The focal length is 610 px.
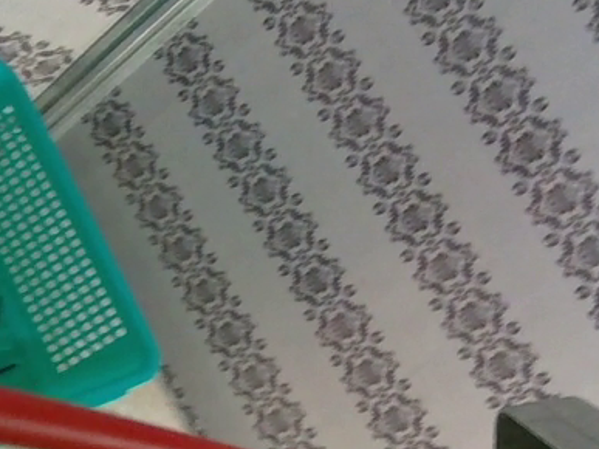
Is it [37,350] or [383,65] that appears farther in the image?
[383,65]

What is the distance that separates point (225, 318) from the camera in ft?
2.425

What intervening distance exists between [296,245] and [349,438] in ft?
0.756

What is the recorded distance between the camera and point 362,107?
0.658 m

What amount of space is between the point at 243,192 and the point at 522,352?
1.171 ft

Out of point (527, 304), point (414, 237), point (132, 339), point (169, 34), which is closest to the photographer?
point (132, 339)

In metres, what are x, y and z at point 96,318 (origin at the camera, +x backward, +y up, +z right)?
(-0.573, -0.087, -0.187)

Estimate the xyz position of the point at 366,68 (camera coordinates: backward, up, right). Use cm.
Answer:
(-65.4, 16.3, 7.1)

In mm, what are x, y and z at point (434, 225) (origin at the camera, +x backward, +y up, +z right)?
(-633, -1, 142)

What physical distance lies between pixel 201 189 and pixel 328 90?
193mm

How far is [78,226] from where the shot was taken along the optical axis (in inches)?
23.16

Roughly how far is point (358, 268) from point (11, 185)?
1.170 ft

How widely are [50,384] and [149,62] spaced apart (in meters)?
0.396

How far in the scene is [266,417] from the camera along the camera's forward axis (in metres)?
0.723

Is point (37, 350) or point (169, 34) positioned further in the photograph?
point (169, 34)

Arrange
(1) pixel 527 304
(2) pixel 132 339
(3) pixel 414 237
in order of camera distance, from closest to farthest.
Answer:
(2) pixel 132 339 < (1) pixel 527 304 < (3) pixel 414 237

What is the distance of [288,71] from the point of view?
691mm

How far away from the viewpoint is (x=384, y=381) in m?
0.662

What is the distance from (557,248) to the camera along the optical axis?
1.915 ft

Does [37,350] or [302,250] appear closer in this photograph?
[37,350]

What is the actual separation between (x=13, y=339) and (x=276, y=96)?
366 millimetres

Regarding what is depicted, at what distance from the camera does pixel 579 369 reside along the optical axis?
0.580 m

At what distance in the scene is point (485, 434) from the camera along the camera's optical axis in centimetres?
61.9
